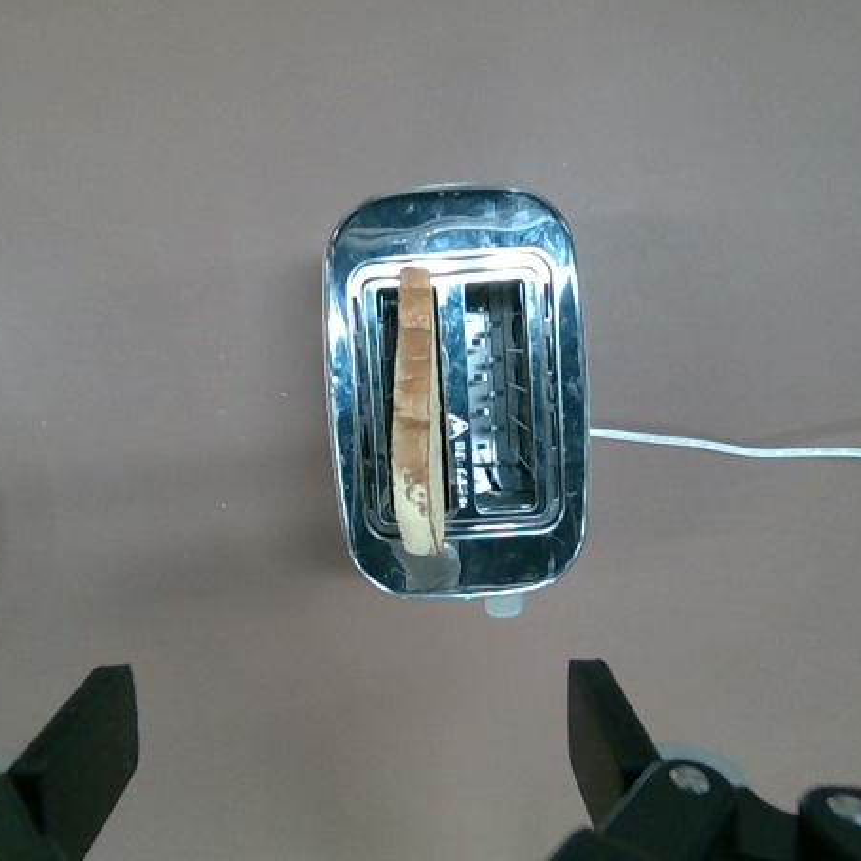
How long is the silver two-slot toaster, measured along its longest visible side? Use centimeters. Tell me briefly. 25.0cm.
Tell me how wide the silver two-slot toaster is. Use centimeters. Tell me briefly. Roughly 15.5cm.
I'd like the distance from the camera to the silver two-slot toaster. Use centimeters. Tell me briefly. 42.8cm from the camera.
